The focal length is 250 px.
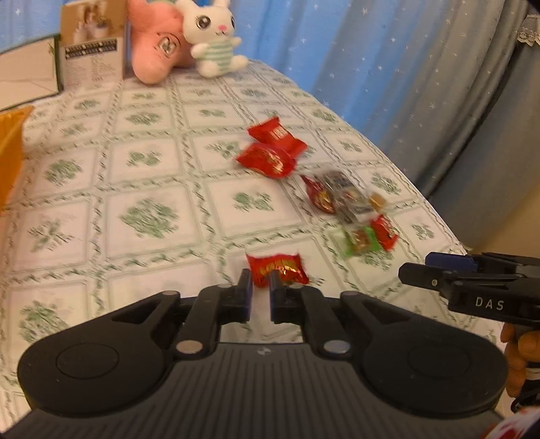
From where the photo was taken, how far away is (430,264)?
20.2 cm

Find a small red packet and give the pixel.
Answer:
(278,268)

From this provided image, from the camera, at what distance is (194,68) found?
0.482m

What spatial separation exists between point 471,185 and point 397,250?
3.122 ft

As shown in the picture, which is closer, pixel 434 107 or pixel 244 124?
pixel 244 124

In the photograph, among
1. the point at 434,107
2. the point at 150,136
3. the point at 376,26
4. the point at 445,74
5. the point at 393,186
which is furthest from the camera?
the point at 434,107

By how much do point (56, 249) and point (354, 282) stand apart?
263 mm

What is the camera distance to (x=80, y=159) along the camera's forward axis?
229 mm

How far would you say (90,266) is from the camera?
161 millimetres

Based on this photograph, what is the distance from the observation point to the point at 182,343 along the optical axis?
0.060 metres

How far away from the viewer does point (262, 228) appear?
0.742 ft

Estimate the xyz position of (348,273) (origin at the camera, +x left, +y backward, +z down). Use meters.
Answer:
(-0.076, -0.213, 0.054)

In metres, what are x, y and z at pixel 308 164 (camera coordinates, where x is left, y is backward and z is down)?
(-0.057, -0.314, -0.062)

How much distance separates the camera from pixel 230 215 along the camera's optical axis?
0.228 meters

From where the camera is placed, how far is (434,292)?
21.6cm

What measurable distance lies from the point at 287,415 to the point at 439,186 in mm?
1343

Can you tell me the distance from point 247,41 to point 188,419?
772mm

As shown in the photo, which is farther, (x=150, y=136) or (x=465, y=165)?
(x=465, y=165)
